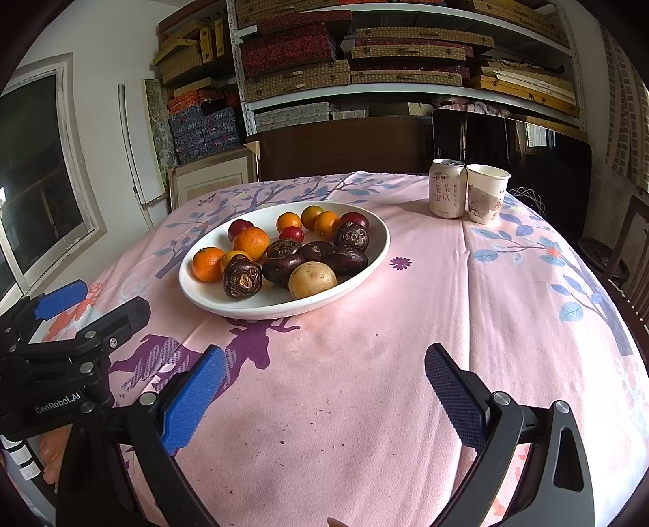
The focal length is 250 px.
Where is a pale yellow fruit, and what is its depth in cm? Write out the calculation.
Position in the image: (309, 279)
Edge pixels: (289, 285), (332, 271)
Size in the image = √((332 - 289)² + (285 - 271)²) = 45 px
Actual size ≈ 4.1 cm
Distance from the camera = focal length · actual size / size in the image = 250 · 4.1 / 45 = 22.8 cm
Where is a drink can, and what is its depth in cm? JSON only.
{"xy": [447, 174], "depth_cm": 32.4}
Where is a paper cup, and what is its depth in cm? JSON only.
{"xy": [487, 182], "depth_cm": 28.6}
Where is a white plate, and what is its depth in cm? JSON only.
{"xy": [248, 310], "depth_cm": 19.1}
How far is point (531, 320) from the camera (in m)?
0.17
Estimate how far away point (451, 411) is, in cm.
7.8
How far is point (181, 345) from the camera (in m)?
0.21
